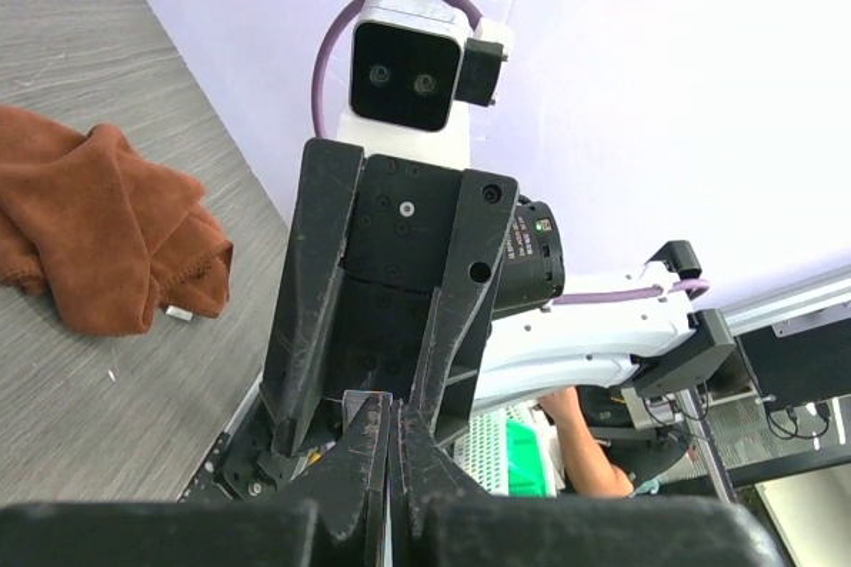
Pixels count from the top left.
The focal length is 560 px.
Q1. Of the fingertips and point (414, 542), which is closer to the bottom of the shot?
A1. point (414, 542)

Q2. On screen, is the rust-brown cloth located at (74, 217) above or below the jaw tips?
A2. above

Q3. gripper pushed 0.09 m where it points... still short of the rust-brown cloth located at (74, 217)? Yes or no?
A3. yes

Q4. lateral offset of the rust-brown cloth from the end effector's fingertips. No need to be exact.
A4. left: 0.20 m

